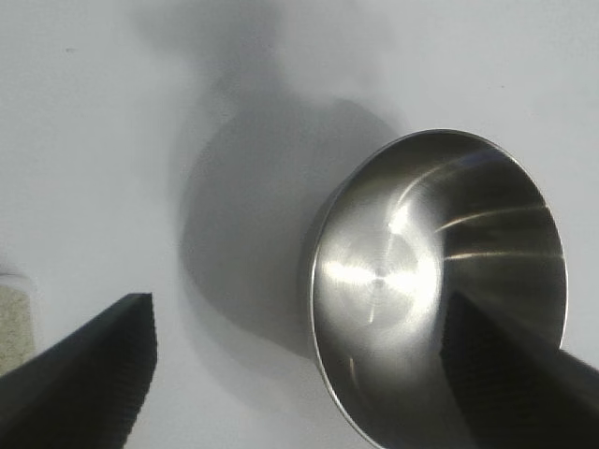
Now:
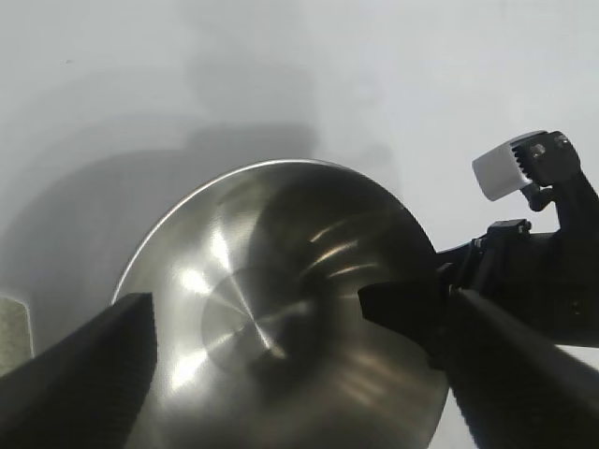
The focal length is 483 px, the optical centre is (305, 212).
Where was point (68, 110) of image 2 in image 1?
[68, 98]
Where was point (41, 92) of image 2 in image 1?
[40, 79]
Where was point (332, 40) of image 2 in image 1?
[334, 28]
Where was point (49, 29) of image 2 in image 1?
[47, 16]
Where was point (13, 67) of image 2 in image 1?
[12, 55]
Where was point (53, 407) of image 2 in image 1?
on the gripper
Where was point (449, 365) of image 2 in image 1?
on the gripper
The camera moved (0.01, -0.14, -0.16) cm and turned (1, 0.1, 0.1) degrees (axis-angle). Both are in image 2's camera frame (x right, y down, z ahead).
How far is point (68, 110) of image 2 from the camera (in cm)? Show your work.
In image 1: (68, 98)
Lens distortion: small
Corrected for the turn = (68, 98) rotated by (-1, -0.1, -0.1) degrees = (68, 107)
Parallax in y = 107 - 110 = -3 px, too small to triangulate
Depth by eye: about 32.0 cm
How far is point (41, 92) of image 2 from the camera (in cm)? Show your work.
In image 1: (40, 79)
Lens distortion: small
Corrected for the turn = (40, 79) rotated by (-1, -0.1, -0.1) degrees = (40, 88)
Parallax in y = 88 - 92 = -4 px, too small to triangulate
Depth by eye: about 31.5 cm
